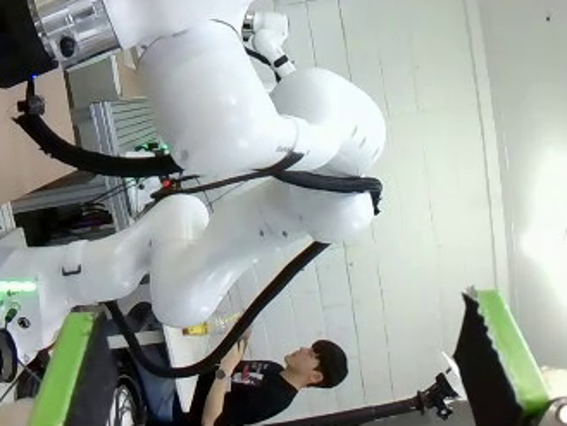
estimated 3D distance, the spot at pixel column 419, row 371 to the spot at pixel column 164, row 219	332 cm
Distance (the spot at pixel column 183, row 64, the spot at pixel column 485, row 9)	339 cm
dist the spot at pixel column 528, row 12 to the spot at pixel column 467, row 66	71 cm
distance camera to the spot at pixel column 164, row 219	100 cm
